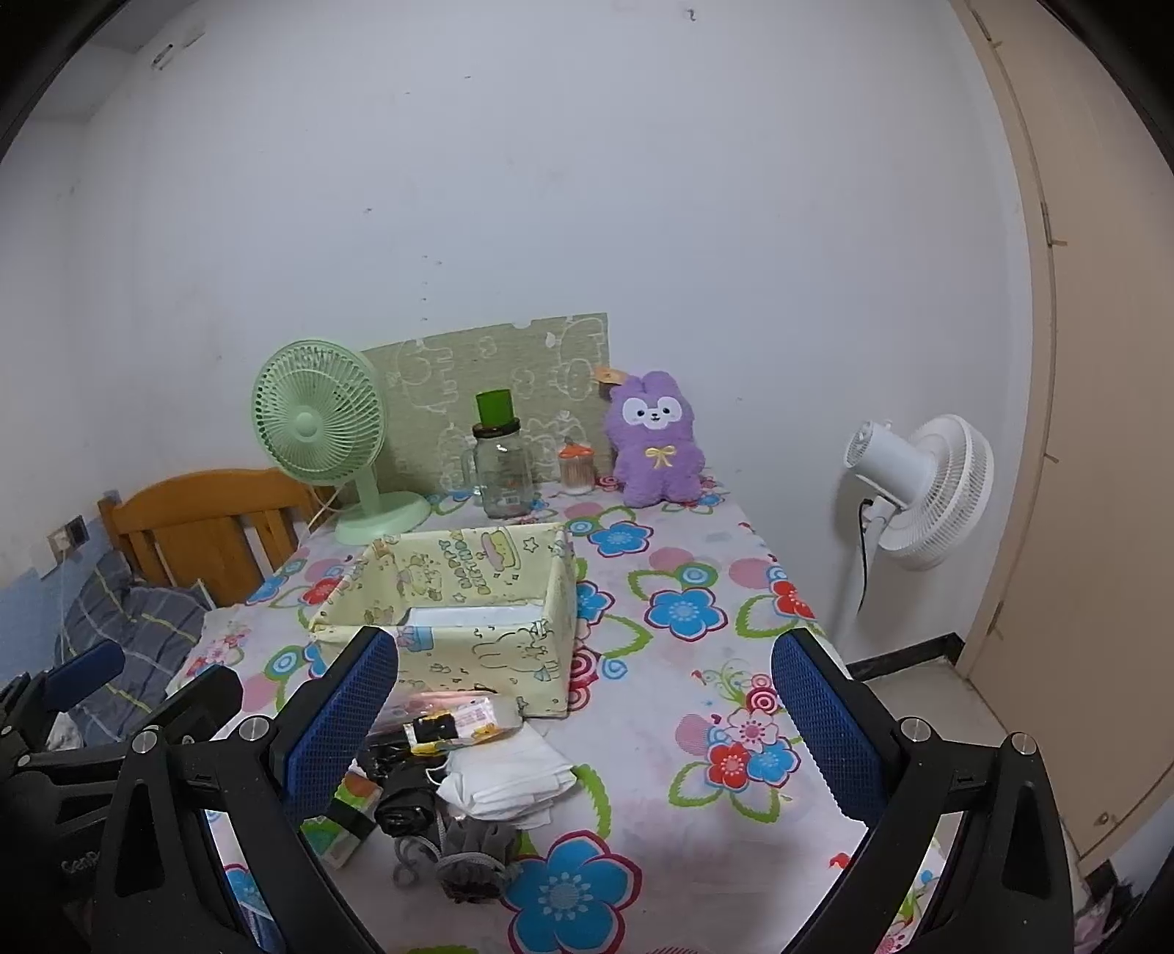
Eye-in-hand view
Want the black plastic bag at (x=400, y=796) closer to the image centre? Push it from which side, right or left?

left

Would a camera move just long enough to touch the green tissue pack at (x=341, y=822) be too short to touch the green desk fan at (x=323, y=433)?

yes

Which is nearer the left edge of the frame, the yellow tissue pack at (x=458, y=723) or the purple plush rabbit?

the yellow tissue pack

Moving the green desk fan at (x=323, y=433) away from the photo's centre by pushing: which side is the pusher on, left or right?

right

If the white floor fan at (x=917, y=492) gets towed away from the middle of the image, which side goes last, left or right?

left

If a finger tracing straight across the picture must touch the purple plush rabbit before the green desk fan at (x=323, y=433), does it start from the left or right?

right

